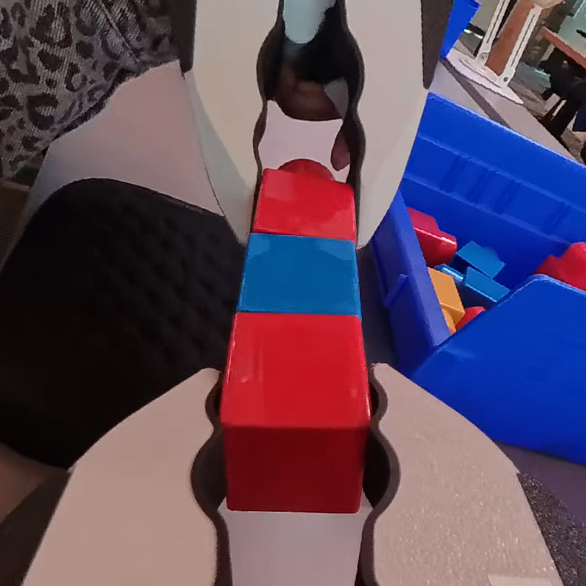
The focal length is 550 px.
Quick one: the spot at 448,176 nearer the lens than the spot at 139,310? no
For the spot at 561,59 and the spot at 34,331, how much farther from the camera is the first, in cm? Around 285.1 cm deeper.
Distance of the spot at 401,328 from the lens, in cm? It's 28.9 cm away.
Give the 3D distance separating the spot at 453,349 and the spot at 139,310. (in cm) About 14.0 cm.
Looking at this photo, what's the depth of the spot at 198,407, in cm? Depth: 10.7 cm.
